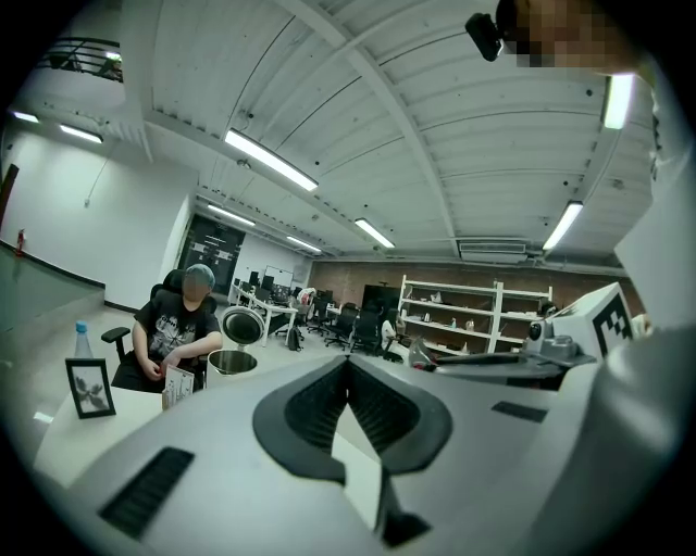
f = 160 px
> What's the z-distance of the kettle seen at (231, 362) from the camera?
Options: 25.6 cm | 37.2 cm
37.2 cm
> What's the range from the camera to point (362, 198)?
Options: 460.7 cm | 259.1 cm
259.1 cm
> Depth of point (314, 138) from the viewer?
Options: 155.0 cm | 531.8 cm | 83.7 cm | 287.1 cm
155.0 cm
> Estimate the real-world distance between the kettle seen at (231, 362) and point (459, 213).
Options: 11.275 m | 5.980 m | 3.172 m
3.172 m
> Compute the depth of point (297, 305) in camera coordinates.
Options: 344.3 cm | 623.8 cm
344.3 cm
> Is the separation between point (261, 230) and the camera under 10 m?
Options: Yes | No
Yes
